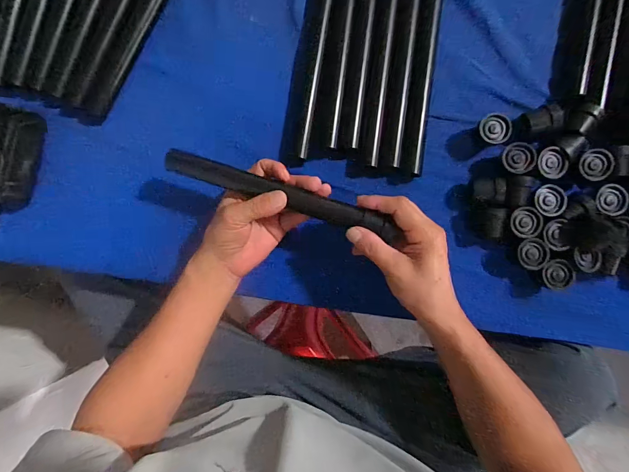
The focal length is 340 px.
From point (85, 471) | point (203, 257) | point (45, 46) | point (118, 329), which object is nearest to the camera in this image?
point (85, 471)

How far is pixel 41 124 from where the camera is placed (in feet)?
1.383

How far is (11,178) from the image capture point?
424 mm

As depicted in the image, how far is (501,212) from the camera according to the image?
0.384m

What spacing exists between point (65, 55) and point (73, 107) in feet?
0.202

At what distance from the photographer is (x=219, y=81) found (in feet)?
1.407

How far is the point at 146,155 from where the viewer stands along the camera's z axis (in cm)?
42.5

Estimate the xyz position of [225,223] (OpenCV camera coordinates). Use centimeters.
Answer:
(-9.0, -1.3, 34.9)

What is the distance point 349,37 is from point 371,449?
467 millimetres

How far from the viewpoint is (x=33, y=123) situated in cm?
42.1

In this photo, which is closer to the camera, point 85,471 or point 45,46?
point 85,471

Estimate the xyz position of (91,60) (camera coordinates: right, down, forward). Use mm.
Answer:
(-271, -213, 420)

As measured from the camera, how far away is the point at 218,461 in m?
0.305

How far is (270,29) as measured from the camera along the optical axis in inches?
16.62

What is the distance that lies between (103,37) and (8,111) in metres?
0.144

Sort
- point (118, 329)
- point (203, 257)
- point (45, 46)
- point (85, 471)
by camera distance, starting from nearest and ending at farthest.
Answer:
point (85, 471)
point (203, 257)
point (45, 46)
point (118, 329)

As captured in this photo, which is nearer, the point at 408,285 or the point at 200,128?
the point at 408,285

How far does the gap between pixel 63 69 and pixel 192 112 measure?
0.160 metres

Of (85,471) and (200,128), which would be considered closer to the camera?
(85,471)

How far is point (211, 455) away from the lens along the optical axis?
31.1 centimetres

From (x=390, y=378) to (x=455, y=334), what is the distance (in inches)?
6.69

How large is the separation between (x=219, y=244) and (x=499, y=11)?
1.436 ft

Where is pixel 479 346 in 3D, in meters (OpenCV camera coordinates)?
(0.167, 0.112, 0.344)
